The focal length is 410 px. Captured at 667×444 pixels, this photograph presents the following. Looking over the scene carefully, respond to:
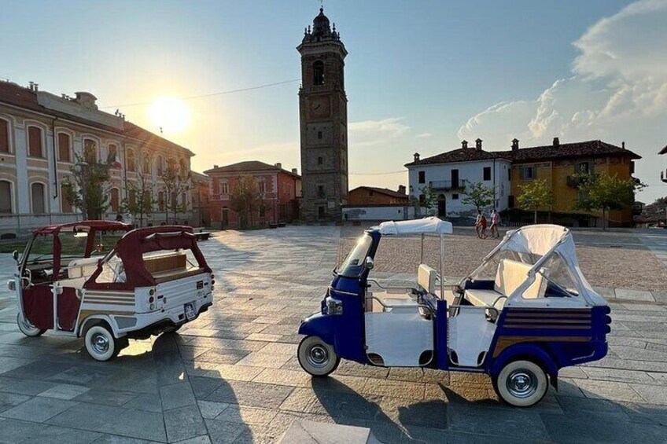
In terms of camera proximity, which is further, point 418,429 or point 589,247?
point 589,247

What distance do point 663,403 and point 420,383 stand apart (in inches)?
97.4

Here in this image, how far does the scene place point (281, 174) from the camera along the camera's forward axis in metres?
59.2

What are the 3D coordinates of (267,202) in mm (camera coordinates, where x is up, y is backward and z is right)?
(2771, -57750, -9255)

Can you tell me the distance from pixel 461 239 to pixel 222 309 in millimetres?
20148

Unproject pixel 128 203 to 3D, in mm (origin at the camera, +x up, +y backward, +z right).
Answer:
(1520, -34438, -17218)

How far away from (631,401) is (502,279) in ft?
6.10

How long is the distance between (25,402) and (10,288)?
2.62 m

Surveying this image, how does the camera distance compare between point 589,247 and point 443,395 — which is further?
point 589,247

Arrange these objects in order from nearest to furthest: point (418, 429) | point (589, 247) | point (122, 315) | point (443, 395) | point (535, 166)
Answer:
1. point (418, 429)
2. point (443, 395)
3. point (122, 315)
4. point (589, 247)
5. point (535, 166)

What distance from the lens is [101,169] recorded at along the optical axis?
28.3 m

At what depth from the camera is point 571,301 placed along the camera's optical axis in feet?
13.8

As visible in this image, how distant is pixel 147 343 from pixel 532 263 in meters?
5.79

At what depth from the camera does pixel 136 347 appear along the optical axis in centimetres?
631

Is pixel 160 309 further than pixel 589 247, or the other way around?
pixel 589 247

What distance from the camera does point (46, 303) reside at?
243 inches

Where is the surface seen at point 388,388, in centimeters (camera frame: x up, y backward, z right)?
(-192, -471, 63)

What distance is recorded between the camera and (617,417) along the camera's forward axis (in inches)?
157

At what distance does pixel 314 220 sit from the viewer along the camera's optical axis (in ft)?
180

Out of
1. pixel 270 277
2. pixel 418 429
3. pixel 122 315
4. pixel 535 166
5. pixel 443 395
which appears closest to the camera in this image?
pixel 418 429

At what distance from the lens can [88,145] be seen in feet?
106

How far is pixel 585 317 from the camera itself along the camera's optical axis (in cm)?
416

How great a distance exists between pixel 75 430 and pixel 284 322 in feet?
12.7
